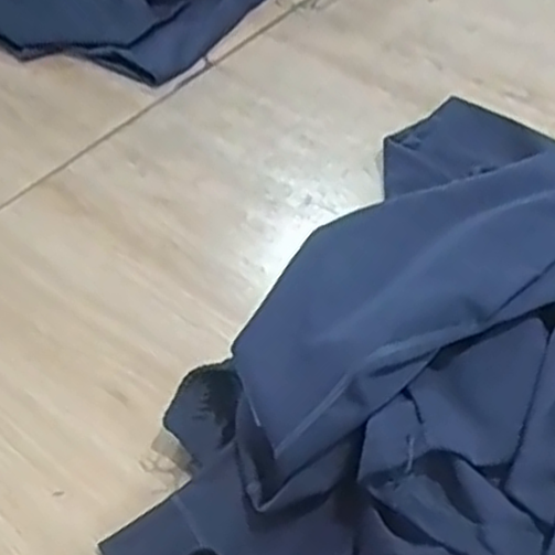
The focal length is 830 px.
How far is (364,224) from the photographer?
555mm

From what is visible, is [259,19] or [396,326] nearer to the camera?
[396,326]

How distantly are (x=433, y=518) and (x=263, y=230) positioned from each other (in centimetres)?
35.6

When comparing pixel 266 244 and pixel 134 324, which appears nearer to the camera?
pixel 134 324

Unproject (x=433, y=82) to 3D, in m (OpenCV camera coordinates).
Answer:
(0.158, -0.197, 0.857)

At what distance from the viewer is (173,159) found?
0.80 metres

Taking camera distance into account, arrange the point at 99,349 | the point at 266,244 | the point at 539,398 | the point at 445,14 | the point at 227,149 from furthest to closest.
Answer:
the point at 445,14 > the point at 227,149 > the point at 266,244 > the point at 99,349 > the point at 539,398

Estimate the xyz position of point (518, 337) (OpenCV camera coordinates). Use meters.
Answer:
(0.146, 0.036, 0.500)

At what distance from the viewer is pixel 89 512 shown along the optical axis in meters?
0.56

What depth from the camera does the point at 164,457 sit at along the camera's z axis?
1.907 ft

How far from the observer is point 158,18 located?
93.3 cm

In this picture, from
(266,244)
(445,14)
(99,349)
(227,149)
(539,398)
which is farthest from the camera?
(445,14)

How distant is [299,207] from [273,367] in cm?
25.6

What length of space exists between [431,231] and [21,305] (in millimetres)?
346

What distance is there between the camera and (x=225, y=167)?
0.80m

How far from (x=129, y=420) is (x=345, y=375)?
0.618 ft

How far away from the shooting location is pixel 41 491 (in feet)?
1.86

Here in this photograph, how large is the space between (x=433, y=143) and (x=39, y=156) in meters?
0.38

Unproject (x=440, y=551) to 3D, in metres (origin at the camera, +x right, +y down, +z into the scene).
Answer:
(0.090, 0.151, 0.449)

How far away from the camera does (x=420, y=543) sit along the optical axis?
17.91 inches

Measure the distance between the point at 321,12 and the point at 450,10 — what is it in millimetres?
142

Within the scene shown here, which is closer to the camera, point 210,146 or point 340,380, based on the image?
point 340,380

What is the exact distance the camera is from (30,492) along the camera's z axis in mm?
567
